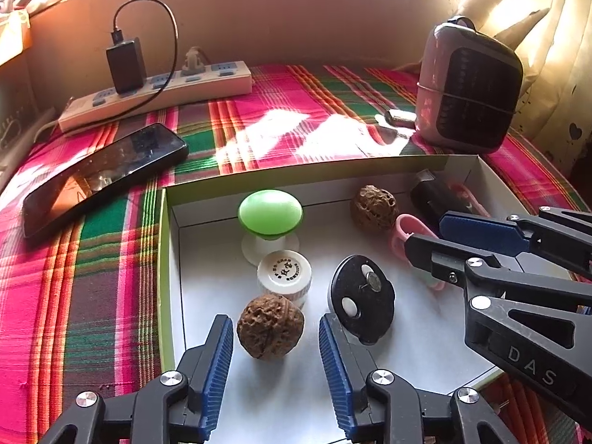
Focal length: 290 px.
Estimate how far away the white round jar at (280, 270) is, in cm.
14.5
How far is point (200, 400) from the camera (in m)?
0.071
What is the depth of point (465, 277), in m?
0.101
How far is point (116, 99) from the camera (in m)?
0.279
